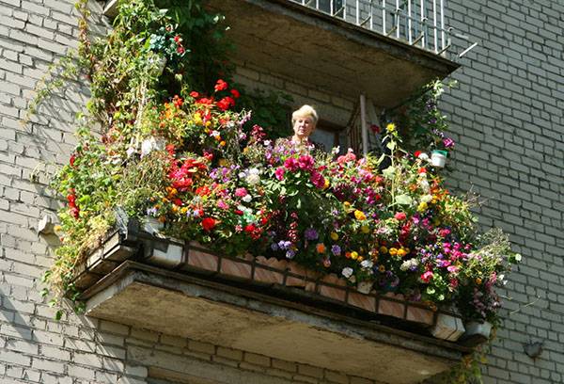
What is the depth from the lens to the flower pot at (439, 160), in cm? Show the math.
Edge pixels: (438, 149), (438, 167)
Real size across the line of sight ≈ 13.6 cm
Size in pixels = 167 − 149 = 18 px
Focal length ≈ 1700 px
Depth = focal length × real size ÷ size in pixels = 1700 × 13.6 ÷ 18 = 1284.4 cm
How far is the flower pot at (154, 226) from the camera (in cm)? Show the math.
Edge pixels: (143, 225), (163, 225)
Real size across the line of sight ≈ 12.3 cm
Size in pixels = 163 − 143 = 20 px
Depth = focal length × real size ÷ size in pixels = 1700 × 12.3 ÷ 20 = 1045.5 cm
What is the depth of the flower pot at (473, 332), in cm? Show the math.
Edge pixels: (460, 336), (490, 336)
Real size across the line of sight ≈ 20.1 cm
Size in pixels = 490 − 460 = 30 px
Depth = focal length × real size ÷ size in pixels = 1700 × 20.1 ÷ 30 = 1139.0 cm
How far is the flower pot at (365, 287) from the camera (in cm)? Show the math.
Edge pixels: (356, 287), (372, 287)
Real size across the line of sight ≈ 10.4 cm
Size in pixels = 372 − 356 = 16 px
Depth = focal length × real size ÷ size in pixels = 1700 × 10.4 ÷ 16 = 1105.0 cm
